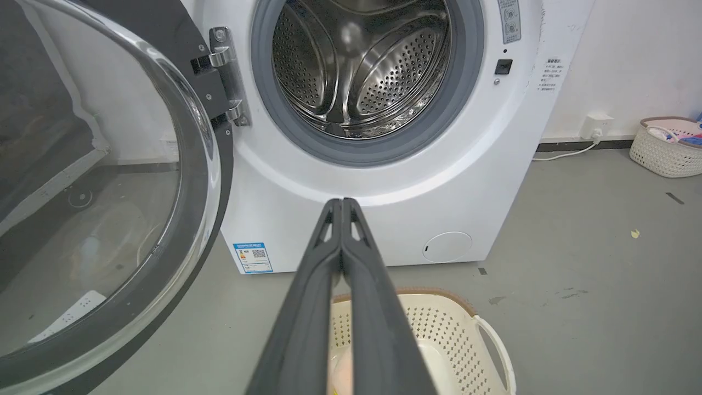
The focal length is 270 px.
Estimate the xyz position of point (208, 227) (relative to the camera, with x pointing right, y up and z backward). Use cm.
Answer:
(-14.5, -3.8, -28.1)

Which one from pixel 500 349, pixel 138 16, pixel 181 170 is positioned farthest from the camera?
pixel 500 349

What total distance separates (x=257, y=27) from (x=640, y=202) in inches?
48.12

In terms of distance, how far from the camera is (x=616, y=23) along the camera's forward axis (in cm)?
79.7

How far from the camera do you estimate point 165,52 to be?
0.883ft

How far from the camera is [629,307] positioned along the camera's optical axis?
0.565 meters

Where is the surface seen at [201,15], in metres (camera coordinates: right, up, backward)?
(-0.189, 0.229, -0.337)

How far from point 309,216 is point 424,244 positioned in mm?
268

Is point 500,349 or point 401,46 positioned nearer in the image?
point 500,349

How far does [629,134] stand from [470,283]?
1077mm

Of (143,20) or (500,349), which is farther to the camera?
(500,349)

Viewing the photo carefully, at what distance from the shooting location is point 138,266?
11.82 inches

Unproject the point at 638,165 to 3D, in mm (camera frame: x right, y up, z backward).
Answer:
(1151, 104, -987)

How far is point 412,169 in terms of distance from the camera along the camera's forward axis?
0.496 m

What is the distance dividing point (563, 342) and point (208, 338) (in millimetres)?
737

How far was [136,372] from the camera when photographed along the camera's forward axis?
510 millimetres

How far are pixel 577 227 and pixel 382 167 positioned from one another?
2.263 ft

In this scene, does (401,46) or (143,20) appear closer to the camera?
(143,20)

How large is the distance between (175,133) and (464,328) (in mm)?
508

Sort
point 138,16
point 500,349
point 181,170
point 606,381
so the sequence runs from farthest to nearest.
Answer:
point 606,381
point 500,349
point 181,170
point 138,16

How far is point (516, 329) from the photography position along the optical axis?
549mm

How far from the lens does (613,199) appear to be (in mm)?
845

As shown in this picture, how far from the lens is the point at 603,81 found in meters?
0.914
